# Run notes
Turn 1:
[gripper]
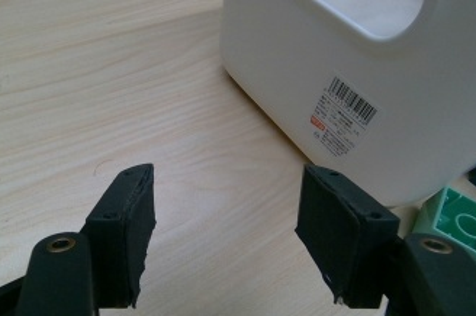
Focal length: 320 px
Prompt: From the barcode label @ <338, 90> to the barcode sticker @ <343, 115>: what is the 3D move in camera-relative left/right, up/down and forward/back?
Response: 0.004 meters to the right / 0.010 meters down / 0.004 meters forward

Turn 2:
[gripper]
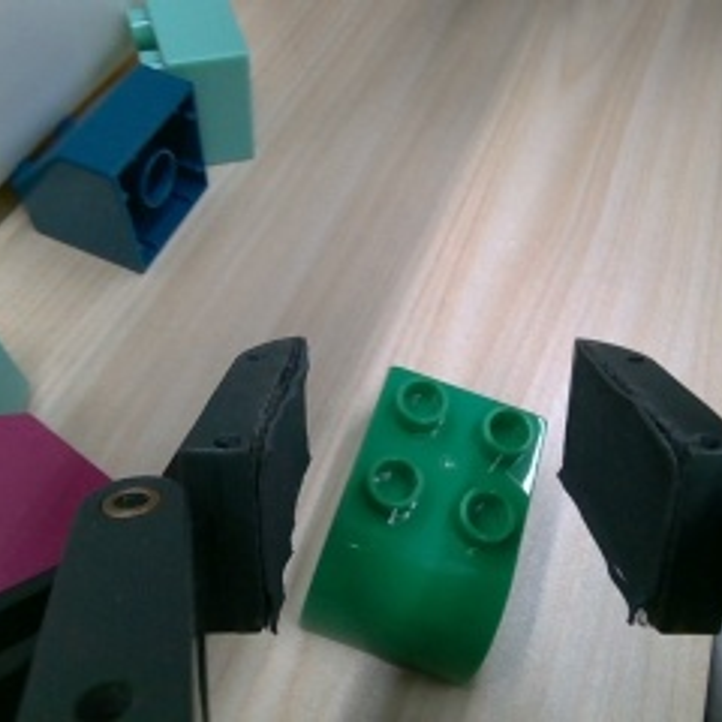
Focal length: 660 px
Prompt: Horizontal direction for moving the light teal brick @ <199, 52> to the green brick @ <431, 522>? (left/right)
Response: right

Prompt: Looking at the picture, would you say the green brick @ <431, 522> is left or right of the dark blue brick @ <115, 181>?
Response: right

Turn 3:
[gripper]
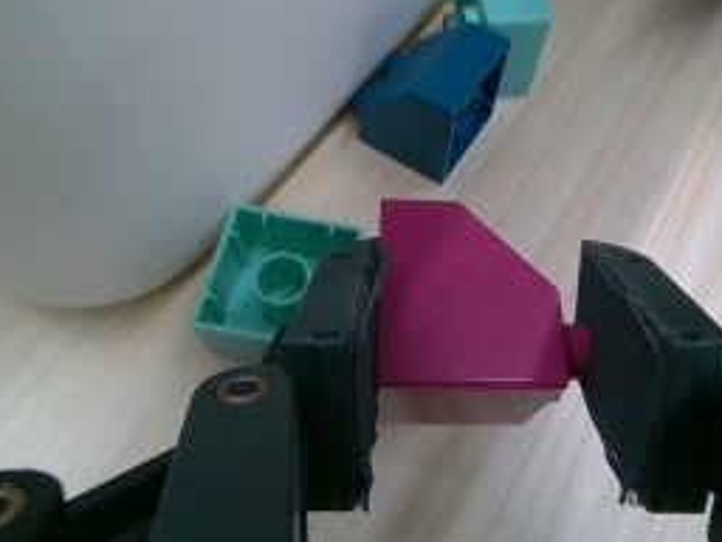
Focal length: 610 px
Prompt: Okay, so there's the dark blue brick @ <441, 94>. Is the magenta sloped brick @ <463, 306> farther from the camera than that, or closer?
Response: closer

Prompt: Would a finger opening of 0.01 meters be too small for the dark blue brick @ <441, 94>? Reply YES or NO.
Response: YES

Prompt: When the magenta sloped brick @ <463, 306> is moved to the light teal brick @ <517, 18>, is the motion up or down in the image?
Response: up

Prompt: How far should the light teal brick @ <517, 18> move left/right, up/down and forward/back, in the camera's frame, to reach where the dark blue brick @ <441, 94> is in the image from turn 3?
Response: 0.021 meters to the left / 0.025 meters down / 0.014 meters back

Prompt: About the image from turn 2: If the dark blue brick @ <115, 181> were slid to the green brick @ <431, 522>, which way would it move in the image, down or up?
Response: down

